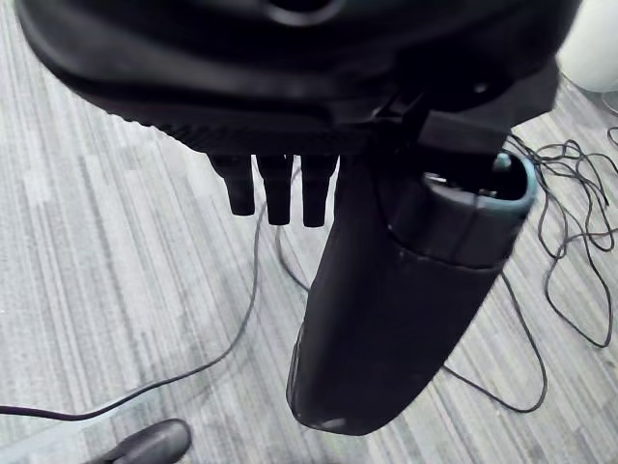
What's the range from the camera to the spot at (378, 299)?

6.2cm

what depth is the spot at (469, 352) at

69.6cm

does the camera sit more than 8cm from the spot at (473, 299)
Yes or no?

no

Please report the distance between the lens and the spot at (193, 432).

53.5cm

